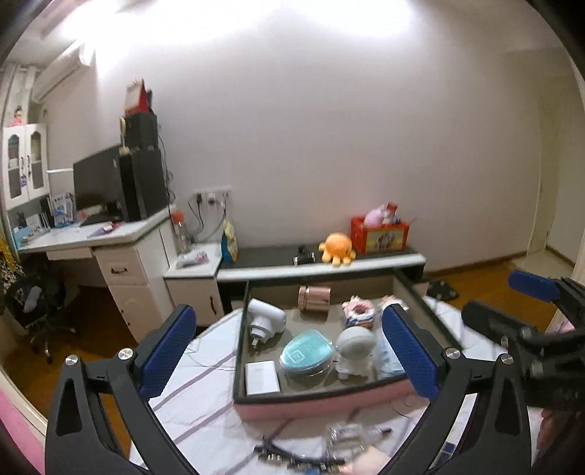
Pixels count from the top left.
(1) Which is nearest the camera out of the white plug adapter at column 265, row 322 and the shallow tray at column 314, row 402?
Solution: the shallow tray
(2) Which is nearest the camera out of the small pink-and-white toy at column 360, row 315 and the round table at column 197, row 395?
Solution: the round table
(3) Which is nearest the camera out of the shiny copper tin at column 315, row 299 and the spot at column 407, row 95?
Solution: the shiny copper tin at column 315, row 299
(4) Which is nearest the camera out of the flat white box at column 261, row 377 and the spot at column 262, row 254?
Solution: the flat white box at column 261, row 377
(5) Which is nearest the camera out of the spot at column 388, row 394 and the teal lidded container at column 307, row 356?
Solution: the spot at column 388, row 394
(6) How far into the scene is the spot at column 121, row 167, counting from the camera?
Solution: about 0.862 m
